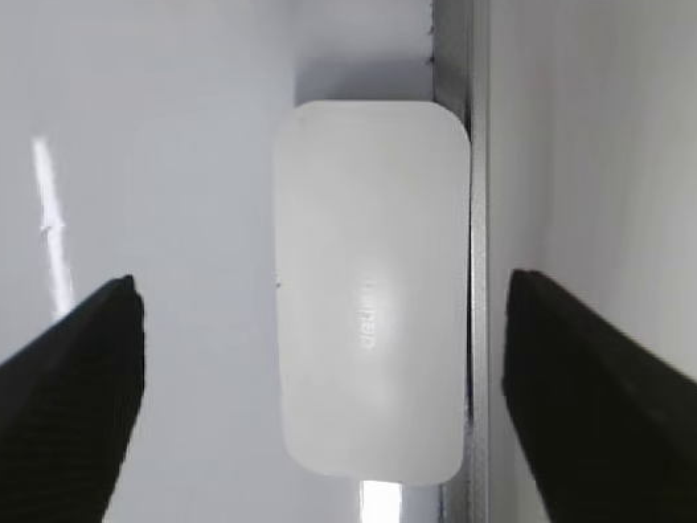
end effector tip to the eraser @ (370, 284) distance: 0.10 meters
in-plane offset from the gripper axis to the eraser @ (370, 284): right by 0.02 meters, down by 0.05 meters
